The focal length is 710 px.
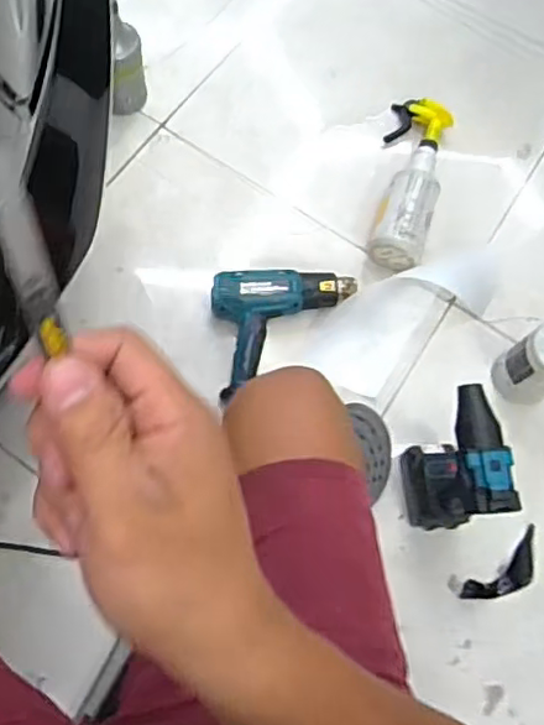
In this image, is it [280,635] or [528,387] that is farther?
[528,387]

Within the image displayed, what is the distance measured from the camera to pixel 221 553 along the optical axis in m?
0.245

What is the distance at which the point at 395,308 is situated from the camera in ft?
3.711

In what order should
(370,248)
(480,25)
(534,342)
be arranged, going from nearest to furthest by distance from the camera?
(534,342)
(370,248)
(480,25)

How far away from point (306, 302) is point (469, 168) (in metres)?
0.430

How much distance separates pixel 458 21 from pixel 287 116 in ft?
1.723

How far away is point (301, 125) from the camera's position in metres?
1.248

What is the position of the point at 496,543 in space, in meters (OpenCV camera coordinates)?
(0.311, 0.246, 1.070)

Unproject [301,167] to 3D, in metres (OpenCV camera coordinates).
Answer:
(0.051, -0.342, 1.213)

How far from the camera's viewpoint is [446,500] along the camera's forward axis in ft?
3.205

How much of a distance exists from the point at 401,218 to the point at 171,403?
36.57 inches

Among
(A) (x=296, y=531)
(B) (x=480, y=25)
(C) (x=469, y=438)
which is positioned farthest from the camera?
(B) (x=480, y=25)

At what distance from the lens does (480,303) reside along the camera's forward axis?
1.165 meters

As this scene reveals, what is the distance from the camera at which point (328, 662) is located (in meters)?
0.288

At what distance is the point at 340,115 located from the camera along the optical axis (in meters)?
1.287

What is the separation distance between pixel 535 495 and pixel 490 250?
15.31 inches

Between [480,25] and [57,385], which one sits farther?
[480,25]

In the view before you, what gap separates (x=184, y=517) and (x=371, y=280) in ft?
3.110

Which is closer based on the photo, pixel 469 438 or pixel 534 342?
pixel 469 438

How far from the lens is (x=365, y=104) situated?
1.300m

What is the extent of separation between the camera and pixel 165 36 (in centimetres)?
127.7

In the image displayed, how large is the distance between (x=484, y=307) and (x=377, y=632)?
28.41 inches

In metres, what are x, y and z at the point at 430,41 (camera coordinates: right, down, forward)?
(0.329, -0.663, 1.412)
